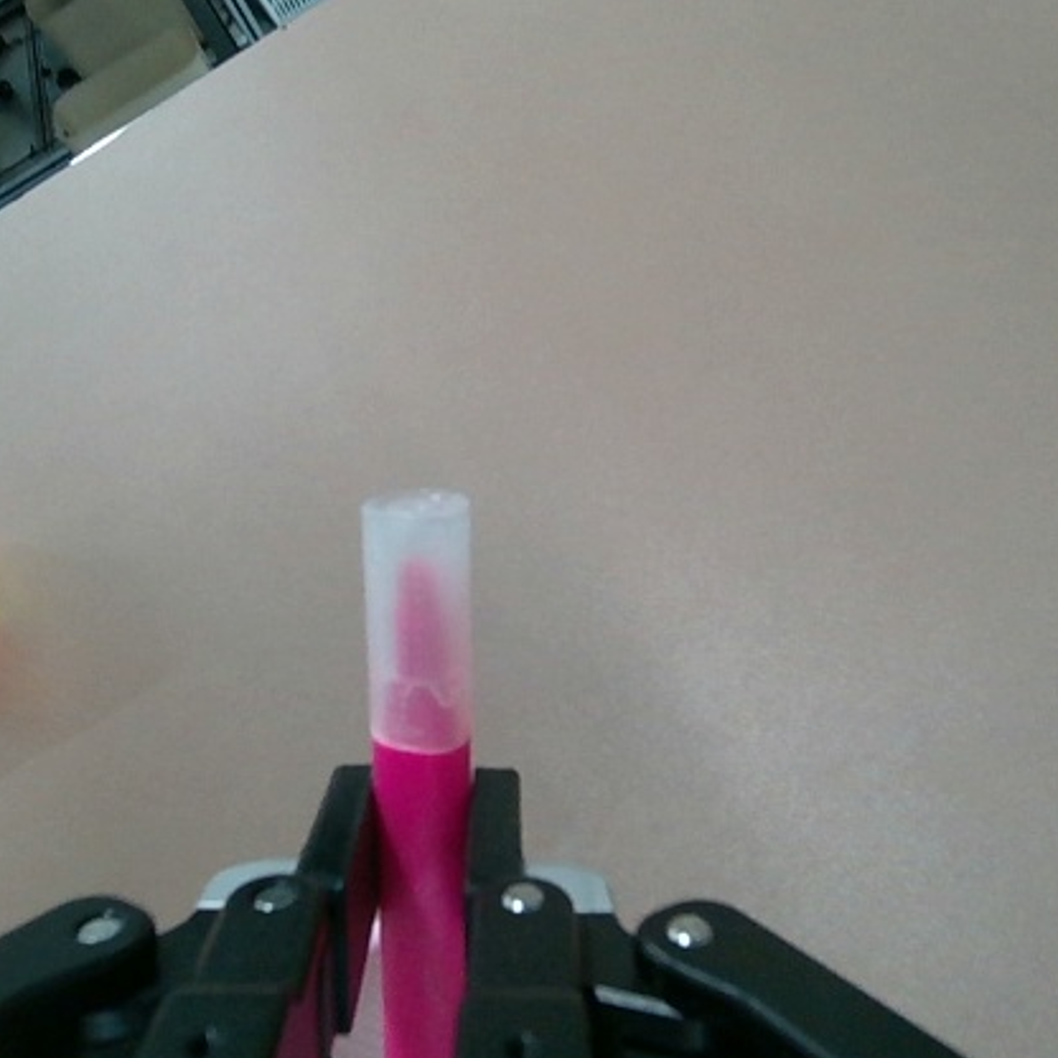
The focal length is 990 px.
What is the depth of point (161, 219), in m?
0.603
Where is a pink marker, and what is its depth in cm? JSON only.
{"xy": [415, 535], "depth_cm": 13.6}
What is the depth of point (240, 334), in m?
0.501
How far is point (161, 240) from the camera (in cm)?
58.8
